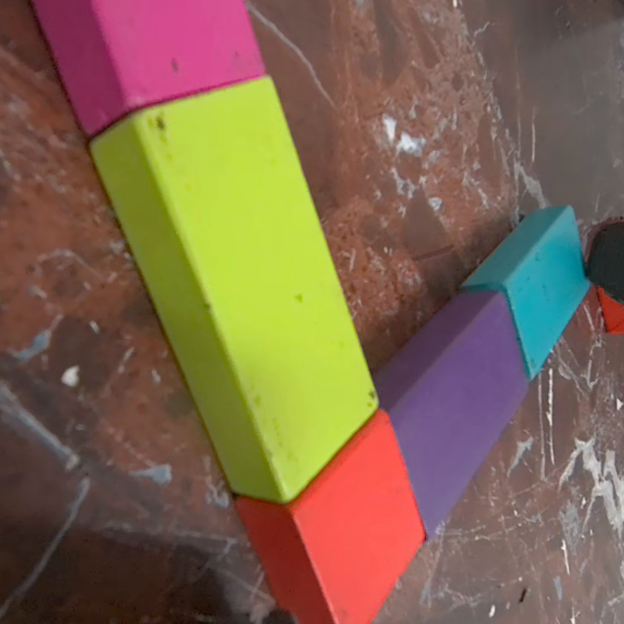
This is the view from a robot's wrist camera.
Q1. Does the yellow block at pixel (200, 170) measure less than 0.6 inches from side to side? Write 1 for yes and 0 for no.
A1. 0

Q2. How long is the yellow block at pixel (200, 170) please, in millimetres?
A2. 59 millimetres

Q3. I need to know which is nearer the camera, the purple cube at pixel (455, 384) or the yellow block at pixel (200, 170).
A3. The yellow block

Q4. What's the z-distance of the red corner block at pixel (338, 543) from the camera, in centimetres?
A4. 9.7 centimetres

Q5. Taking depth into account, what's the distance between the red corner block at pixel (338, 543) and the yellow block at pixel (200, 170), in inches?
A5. 2.5 inches

